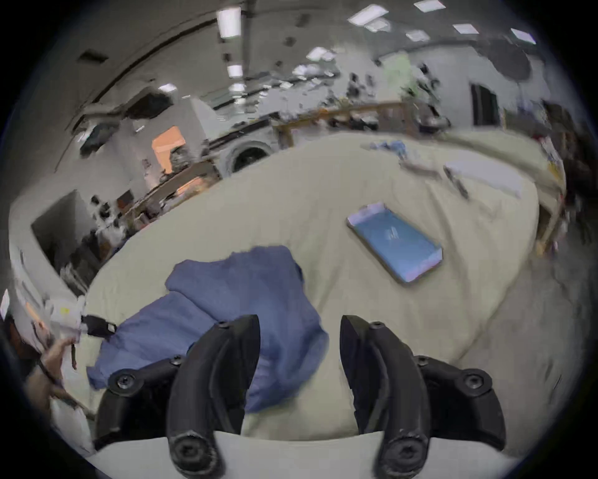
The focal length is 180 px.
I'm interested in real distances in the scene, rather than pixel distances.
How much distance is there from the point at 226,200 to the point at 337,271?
0.53 m

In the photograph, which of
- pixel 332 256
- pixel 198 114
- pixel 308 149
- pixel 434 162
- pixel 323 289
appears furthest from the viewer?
pixel 198 114

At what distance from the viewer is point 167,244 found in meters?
0.49

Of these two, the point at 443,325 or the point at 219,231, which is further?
the point at 219,231

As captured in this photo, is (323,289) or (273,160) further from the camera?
(273,160)

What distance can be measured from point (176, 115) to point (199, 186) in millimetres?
4940

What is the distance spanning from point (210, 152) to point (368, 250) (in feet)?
5.03

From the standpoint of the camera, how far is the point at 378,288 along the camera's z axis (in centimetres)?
17.9

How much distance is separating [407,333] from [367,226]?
0.16 m

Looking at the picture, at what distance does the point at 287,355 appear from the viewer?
0.463ft

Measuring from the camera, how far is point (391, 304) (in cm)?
16.0

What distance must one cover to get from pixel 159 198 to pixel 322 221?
184.1 cm

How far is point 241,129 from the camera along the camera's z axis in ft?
4.05

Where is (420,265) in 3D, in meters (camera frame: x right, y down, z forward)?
(0.137, 0.030, 0.170)

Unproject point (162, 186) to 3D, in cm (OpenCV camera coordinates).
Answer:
(-127.8, -49.5, 128.9)

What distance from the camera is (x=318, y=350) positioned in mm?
148

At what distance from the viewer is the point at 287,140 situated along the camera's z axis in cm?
146.6

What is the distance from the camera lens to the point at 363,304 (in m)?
0.17

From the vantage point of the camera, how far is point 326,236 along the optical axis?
0.893ft

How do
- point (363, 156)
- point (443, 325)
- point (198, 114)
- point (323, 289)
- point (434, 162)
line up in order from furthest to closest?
point (198, 114) → point (363, 156) → point (434, 162) → point (323, 289) → point (443, 325)

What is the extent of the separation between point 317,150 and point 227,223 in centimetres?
55.5

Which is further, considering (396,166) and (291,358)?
(396,166)

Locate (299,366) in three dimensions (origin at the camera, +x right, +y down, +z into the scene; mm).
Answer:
(1, 118, 138)
